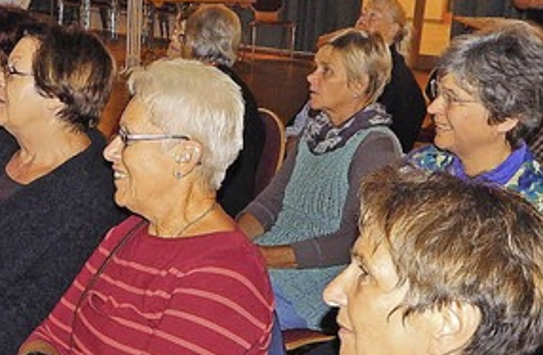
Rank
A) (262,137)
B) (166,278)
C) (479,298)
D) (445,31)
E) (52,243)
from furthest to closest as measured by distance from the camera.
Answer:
(445,31), (262,137), (52,243), (166,278), (479,298)

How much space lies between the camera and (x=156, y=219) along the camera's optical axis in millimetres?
1586

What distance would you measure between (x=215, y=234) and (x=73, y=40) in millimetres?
795

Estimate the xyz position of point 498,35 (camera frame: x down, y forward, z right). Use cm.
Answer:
(-36, 217, 57)

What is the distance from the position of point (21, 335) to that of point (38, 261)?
164mm

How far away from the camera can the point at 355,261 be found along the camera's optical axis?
119 centimetres

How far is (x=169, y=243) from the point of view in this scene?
1.54 meters

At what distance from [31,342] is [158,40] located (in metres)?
9.99

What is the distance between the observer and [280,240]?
2657mm

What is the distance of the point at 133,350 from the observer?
4.89 feet

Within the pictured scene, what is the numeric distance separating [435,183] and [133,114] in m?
0.66

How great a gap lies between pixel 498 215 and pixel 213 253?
518 millimetres

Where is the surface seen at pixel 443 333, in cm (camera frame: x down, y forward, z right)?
(20, 112, 22)

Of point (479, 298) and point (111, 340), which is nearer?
point (479, 298)

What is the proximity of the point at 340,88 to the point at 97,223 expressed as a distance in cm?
105

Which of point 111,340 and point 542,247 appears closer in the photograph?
point 542,247

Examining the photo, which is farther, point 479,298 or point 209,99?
point 209,99

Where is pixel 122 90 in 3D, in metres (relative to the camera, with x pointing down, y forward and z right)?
(-0.76, 7.13, -1.31)

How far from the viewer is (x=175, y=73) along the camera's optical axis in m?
1.64

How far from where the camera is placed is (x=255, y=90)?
8.36 metres

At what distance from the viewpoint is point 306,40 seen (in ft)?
35.4

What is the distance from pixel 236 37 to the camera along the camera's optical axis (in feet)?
11.2

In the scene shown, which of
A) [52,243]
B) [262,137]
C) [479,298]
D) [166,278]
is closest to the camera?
[479,298]
